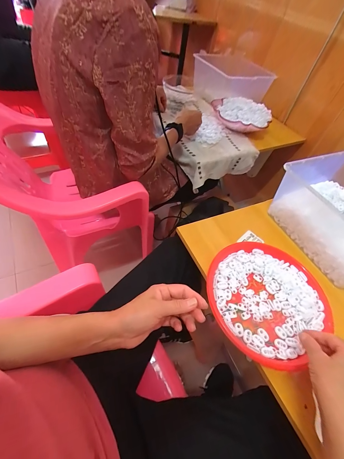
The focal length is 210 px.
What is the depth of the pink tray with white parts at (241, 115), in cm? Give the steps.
Endpoints: (215, 114), (271, 114)
Actual span ≈ 22.6 cm
Apparent span = 271 - 215 = 56 px
Depth = focal length * actual span / apparent span = 210 * 22.6 / 56 = 84.8 cm
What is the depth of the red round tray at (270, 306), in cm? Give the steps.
Endpoints: (227, 246), (333, 333)
Actual span ≈ 27.2 cm
Apparent span = sqrt((333 - 227)^2 + (333 - 246)^2) = 137 px
Depth = focal length * actual span / apparent span = 210 * 27.2 / 137 = 41.7 cm
